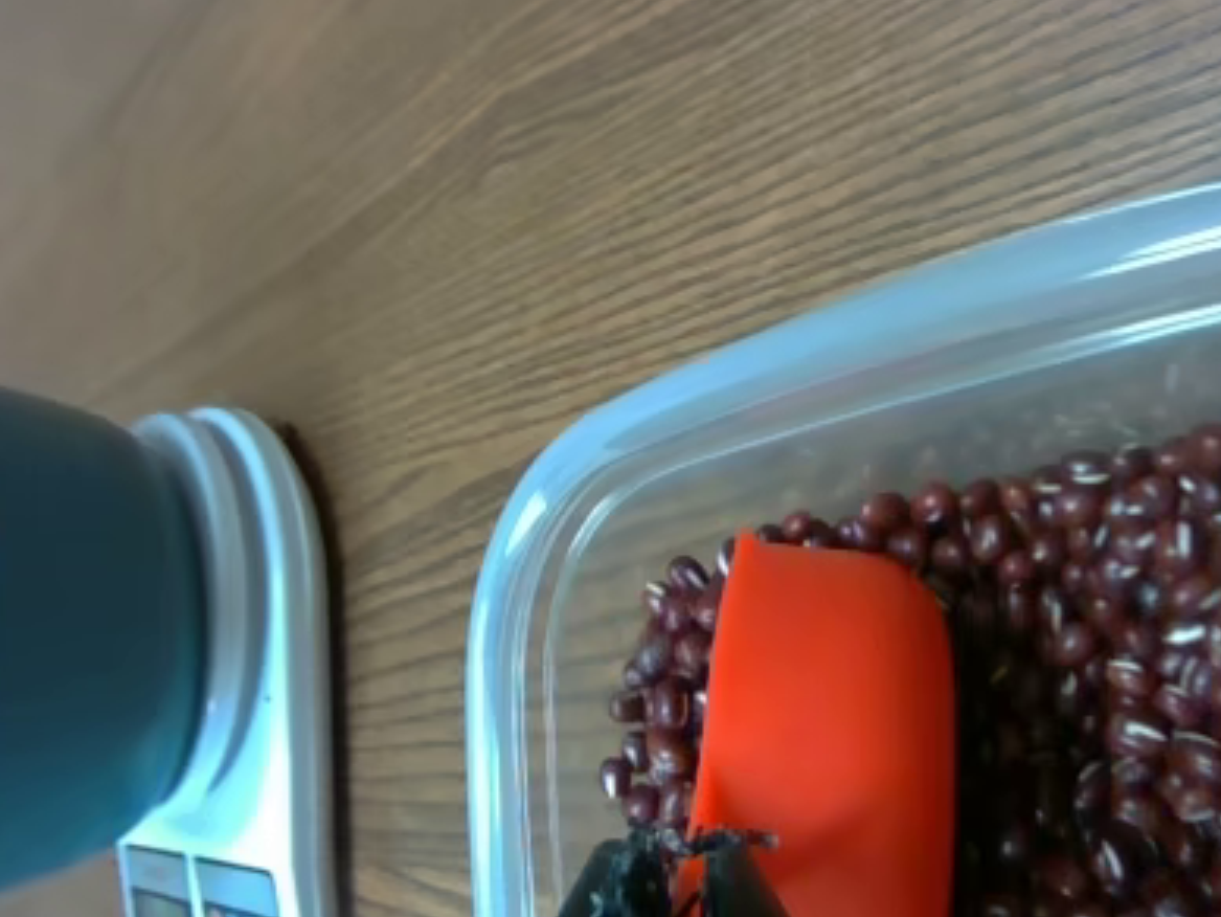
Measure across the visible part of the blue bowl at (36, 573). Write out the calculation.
True span: about 13.7 cm
Opposite edges: (37, 400), (37, 874)
Span in the image = 874 - 400 = 474 px
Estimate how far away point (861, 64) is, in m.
0.201
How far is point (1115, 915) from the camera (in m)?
0.133
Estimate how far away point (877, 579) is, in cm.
13.4
